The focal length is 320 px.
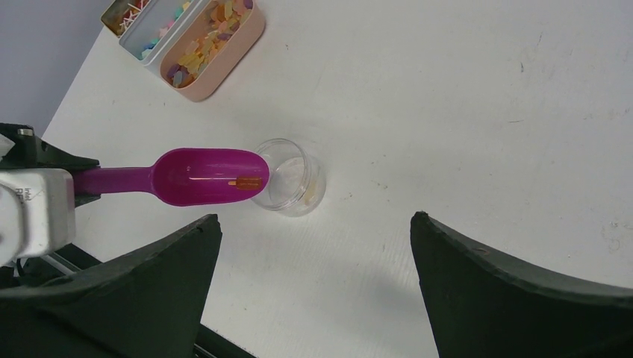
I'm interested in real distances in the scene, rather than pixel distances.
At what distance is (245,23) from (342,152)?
0.871 feet

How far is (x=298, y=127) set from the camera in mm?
445

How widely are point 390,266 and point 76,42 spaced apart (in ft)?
2.661

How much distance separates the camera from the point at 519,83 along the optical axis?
36.0 cm

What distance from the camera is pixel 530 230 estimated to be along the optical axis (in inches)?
12.33

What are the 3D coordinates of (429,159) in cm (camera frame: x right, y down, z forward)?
(12.9, -2.6, 36.9)

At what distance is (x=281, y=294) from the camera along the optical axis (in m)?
0.381

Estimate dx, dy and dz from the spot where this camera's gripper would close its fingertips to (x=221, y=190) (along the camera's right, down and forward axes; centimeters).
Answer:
(-9.6, -0.9, 17.7)

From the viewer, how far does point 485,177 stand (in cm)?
34.3

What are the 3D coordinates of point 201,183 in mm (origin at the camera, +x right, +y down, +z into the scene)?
(-116, 2, 321)

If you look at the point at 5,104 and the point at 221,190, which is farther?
the point at 5,104

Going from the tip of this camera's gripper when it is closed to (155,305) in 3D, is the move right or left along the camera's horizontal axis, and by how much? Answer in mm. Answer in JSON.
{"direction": "left", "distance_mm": 44}

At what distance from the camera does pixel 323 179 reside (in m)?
0.408

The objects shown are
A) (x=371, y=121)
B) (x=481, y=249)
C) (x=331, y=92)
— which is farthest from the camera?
(x=331, y=92)

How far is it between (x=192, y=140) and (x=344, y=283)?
1.066ft

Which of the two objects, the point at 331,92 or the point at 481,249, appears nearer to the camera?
the point at 481,249

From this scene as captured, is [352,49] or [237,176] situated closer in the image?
[237,176]

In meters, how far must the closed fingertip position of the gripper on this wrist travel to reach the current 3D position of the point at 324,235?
0.240

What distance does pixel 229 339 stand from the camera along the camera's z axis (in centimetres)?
38.6

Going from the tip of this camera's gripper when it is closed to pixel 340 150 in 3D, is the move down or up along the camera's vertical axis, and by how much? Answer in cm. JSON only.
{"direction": "up", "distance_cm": 5.8}

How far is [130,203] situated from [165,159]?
266mm

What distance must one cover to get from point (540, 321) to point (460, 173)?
314 millimetres

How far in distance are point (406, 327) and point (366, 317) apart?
4.1 centimetres

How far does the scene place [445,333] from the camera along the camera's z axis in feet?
0.355

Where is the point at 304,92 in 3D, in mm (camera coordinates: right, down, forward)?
(-18, -128, 461)

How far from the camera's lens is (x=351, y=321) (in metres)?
0.344

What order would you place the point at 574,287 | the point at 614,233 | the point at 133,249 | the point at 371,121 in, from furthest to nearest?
the point at 133,249, the point at 371,121, the point at 614,233, the point at 574,287
